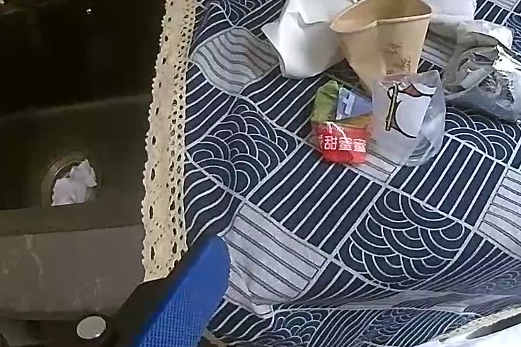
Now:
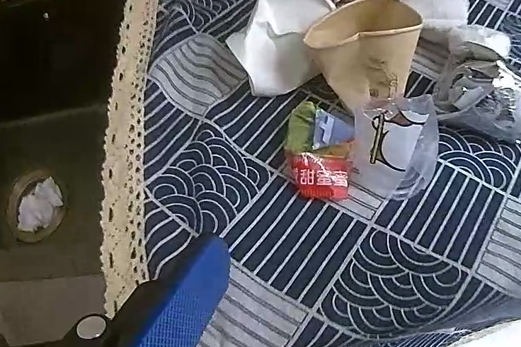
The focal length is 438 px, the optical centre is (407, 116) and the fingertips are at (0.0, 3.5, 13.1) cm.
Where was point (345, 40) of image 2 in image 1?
[365, 27]
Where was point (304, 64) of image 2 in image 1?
[330, 50]
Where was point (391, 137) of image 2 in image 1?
[404, 106]
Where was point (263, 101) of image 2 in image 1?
[293, 82]
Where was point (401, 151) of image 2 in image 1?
[411, 119]
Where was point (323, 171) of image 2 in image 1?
[344, 137]
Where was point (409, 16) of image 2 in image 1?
[421, 7]
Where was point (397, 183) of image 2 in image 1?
[409, 152]
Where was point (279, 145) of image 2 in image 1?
[306, 118]
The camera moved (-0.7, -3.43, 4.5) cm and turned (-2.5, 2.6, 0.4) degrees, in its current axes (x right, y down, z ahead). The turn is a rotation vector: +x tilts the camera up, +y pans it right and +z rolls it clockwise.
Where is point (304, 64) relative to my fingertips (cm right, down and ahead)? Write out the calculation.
Same point in image 1: (330, 50)
Lens distortion: small
Without the rotation = (330, 50) rotated by (2.5, -2.6, -0.4) degrees = (308, 30)
Parallax in y = 30 - 64 = -34 px
Pixels from centre = 30 - 116 = -86 px
Depth = (focal length × move down - pixels from centre × move ahead) / parallax = (438 × (-3.43) - (-86) × 4.5) / (-34) = (-1502.34 - (-387)) / (-34) = -1115.34 / (-34) = 32.8 cm
Right of the camera ≈ -7.9 cm
Down from the camera ≈ -3.9 cm
Offset = (right, down, depth) - fingertips = (-7.9, -3.9, 32.8) - (0.0, 3.5, 13.1) = (-7.9, -7.4, 19.7) cm
Between the fingers? no
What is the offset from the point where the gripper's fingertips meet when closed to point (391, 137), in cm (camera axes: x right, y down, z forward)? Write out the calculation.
Same point in image 1: (404, 106)
Lens distortion: small
Without the rotation = (404, 106) rotated by (2.5, -2.6, -0.4) degrees = (384, 87)
Parallax in y = 87 - 137 = -50 px
Pixels from centre = 87 - 116 = -29 px
Depth = (focal length × move down - pixels from centre × move ahead) / parallax = (438 × (-3.43) - (-29) × 4.5) / (-50) = (-1502.34 - (-130.5)) / (-50) = -1371.84 / (-50) = 27.4 cm
Right of the camera = (x - centre x) × depth / focal length = (391 - 407) × 27.4 / 438 = -1.0 cm
Down from the camera = (y - centre y) × depth / focal length = (137 - 116) × 27.4 / 438 = 1.3 cm
Offset = (right, down, depth) - fingertips = (-1.0, 1.3, 27.4) - (0.0, 3.5, 13.1) = (-1.0, -2.2, 14.3) cm
Between the fingers? no
